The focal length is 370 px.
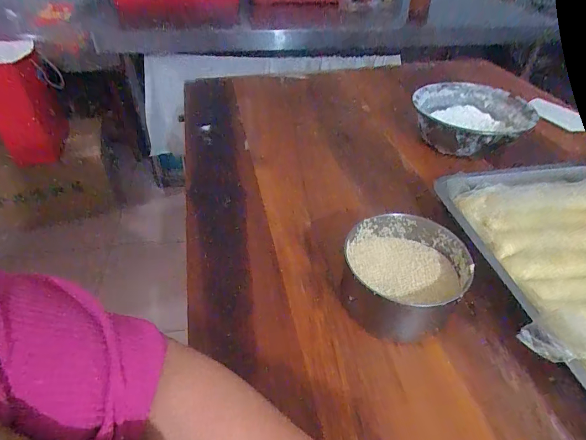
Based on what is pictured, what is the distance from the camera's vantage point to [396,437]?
396mm

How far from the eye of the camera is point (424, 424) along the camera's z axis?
1.286 feet

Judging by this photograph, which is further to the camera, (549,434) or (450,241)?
(450,241)

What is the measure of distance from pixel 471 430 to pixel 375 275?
181 mm

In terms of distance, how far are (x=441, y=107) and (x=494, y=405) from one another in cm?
61.4

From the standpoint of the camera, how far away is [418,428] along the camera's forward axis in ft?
1.288

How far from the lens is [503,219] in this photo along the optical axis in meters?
0.506

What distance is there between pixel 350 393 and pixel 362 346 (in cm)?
5.4

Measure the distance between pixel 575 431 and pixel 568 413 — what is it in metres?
0.015

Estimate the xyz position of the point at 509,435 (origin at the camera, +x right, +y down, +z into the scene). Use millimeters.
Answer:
(213, 212, 362)

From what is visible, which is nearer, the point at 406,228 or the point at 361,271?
the point at 361,271

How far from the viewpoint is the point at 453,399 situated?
0.387 metres

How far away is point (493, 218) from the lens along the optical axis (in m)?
0.509

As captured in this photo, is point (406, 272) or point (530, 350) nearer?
point (530, 350)

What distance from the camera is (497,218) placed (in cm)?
50.9

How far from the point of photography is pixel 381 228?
1.562 ft

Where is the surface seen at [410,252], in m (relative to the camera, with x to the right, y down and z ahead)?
(0.149, 0.041, 0.465)

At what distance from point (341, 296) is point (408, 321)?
7.7cm

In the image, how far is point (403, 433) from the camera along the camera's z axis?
0.396m

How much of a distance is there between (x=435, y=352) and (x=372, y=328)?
0.069 meters

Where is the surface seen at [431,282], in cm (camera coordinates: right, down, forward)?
(15.9, 7.1, 42.2)
